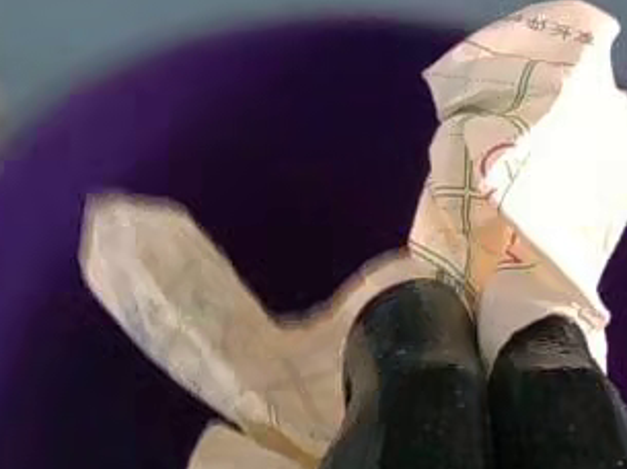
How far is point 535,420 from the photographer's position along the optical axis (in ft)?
0.216

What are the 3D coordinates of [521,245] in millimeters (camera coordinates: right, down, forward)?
(23, 1, 92)

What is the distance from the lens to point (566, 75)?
108mm

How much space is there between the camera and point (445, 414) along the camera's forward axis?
0.214 ft

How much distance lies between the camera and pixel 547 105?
0.103m

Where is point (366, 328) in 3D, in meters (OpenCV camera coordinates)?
(0.005, 0.009, 0.081)

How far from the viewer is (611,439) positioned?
0.062 m

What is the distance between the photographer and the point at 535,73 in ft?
0.363

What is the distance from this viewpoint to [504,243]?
3.67 inches

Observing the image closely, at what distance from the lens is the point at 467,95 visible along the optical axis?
0.370 ft

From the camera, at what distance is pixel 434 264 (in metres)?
0.099

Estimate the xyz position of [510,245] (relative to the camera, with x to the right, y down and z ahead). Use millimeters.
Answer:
(22, 1, 93)
